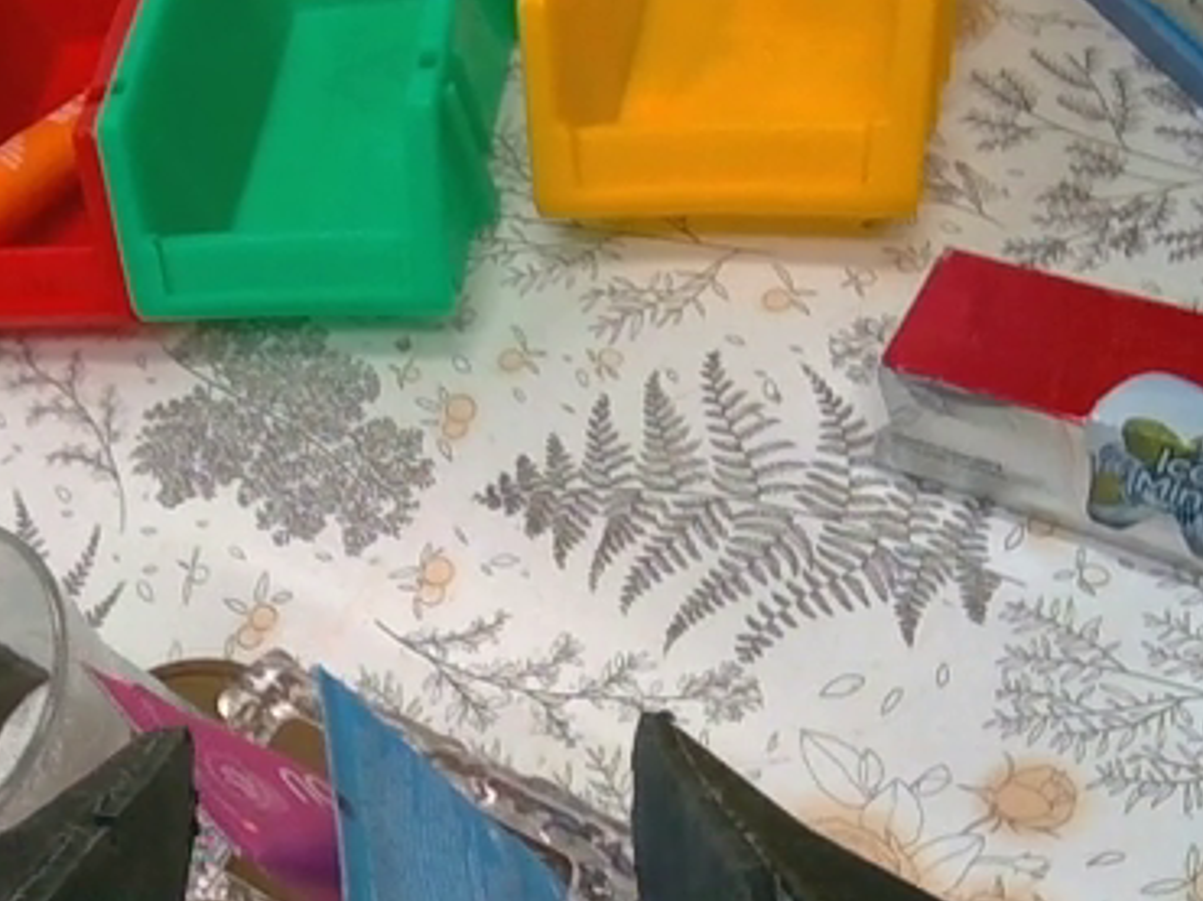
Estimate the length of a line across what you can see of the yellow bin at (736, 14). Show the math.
Physical span ≈ 12.4 cm
Opposite edges: (521, 8), (954, 8)
Span in the image = 954 - 521 = 433 px
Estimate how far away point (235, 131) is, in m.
0.49
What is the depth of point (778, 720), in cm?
35.5
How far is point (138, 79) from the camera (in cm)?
43.0
